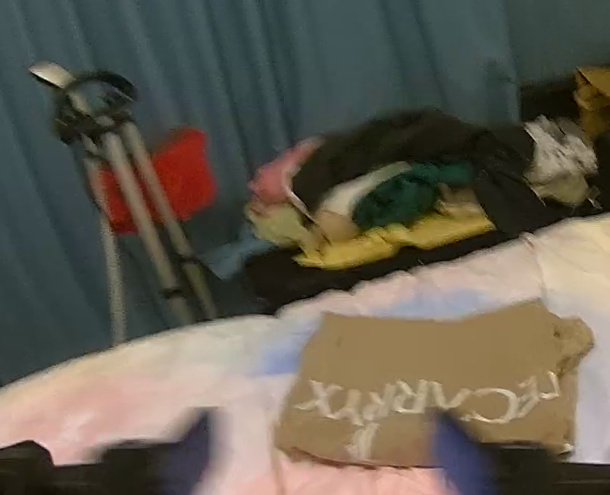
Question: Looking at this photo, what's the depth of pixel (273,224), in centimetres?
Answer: 153

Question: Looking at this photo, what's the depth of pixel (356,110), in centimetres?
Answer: 162

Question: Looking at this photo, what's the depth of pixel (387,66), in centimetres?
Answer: 157

